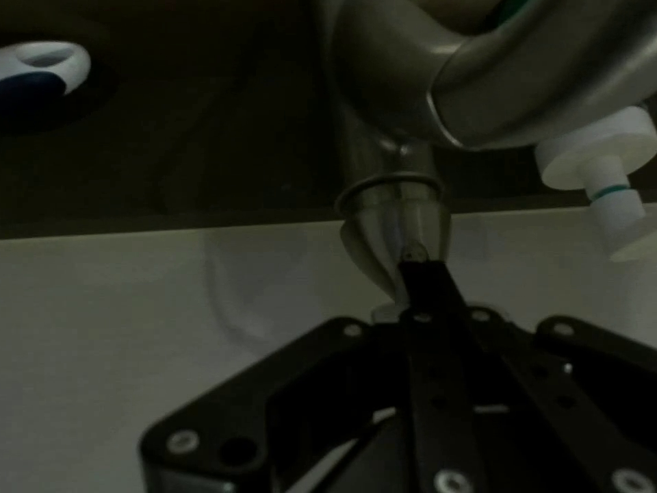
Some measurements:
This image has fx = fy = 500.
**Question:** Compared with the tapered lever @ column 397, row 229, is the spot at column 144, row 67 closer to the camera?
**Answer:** No

